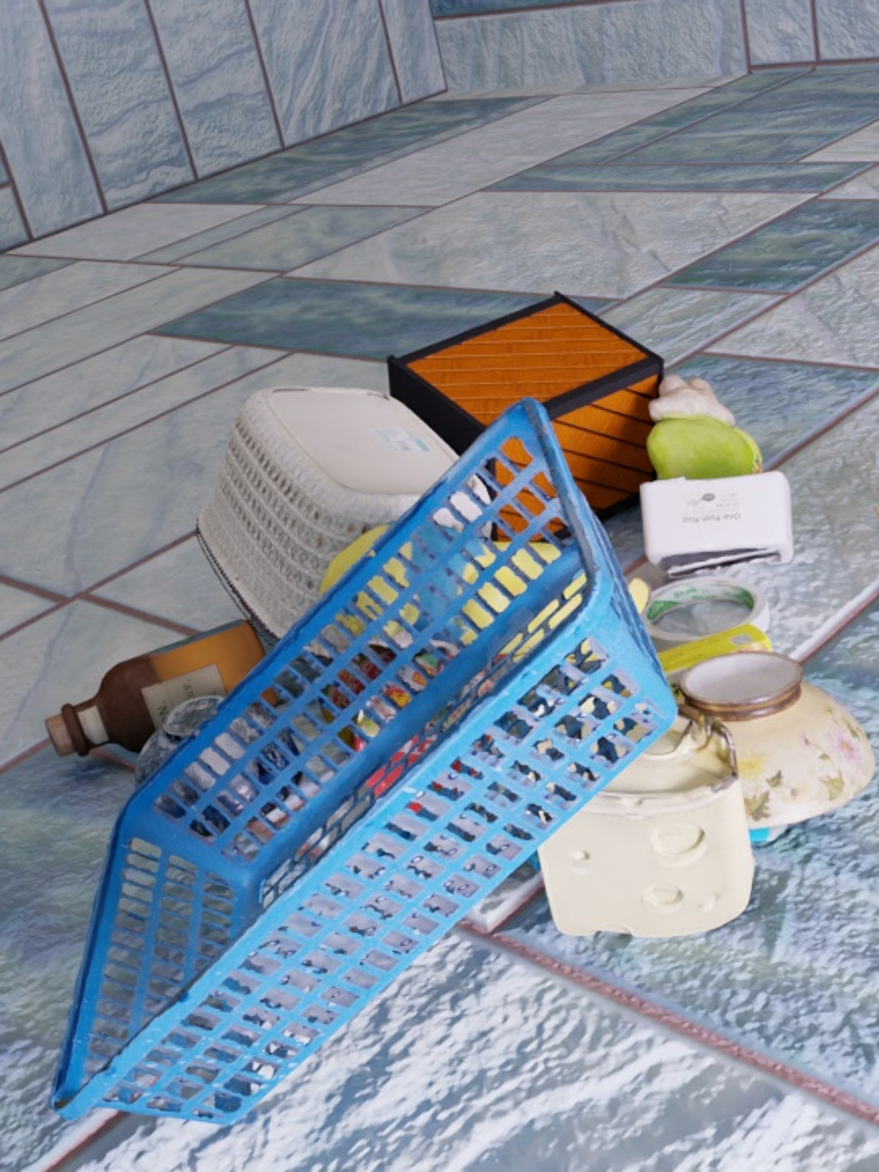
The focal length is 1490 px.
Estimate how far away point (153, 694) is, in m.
1.022
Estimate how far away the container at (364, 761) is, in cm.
75.7
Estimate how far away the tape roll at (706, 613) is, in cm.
106.0
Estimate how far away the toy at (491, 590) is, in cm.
96.5
